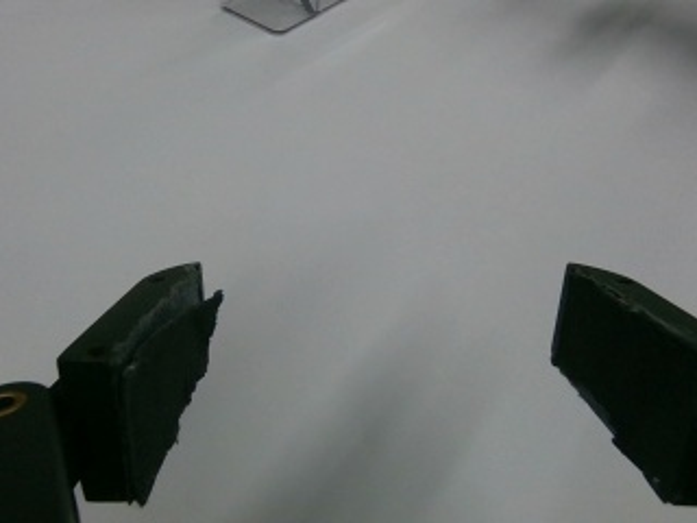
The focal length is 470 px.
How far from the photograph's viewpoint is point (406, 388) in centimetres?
18.4

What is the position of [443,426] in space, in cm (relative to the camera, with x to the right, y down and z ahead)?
(3.5, 6.2, 17.7)

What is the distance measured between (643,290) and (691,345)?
0.057ft

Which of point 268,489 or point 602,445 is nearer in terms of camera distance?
point 268,489

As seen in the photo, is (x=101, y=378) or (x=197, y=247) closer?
(x=101, y=378)

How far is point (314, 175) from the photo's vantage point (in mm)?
248

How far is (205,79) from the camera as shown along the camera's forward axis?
0.286 meters

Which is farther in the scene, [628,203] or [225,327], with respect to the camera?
[628,203]

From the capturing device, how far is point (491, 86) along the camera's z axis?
317mm

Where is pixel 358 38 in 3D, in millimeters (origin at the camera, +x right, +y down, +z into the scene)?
(7, -158, 334)

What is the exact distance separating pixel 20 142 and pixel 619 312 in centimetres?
27.5

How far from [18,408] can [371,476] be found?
126 mm

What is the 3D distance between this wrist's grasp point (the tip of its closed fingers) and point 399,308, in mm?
94

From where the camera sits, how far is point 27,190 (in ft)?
0.723

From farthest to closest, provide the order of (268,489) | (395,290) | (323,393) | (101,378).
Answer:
(395,290)
(323,393)
(268,489)
(101,378)

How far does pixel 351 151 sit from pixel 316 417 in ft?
0.487

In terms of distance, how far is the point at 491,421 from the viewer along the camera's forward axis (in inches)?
7.11

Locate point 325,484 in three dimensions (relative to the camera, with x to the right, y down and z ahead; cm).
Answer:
(-0.8, 7.6, 16.0)

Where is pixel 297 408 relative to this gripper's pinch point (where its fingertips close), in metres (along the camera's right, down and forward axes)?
(-0.027, 0.047, 0.061)

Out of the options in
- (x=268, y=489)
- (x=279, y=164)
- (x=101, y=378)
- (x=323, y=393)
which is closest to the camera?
(x=101, y=378)

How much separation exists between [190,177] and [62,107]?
9.2cm

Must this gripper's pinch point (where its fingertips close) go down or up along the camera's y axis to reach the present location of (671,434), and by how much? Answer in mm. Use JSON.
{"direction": "down", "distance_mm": 18}

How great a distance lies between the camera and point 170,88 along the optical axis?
278mm

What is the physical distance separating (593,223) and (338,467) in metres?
0.184

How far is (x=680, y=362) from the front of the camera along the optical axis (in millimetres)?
68

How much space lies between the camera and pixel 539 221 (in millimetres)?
248

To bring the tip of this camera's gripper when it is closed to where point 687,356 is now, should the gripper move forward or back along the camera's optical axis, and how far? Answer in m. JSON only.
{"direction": "back", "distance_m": 0.046}
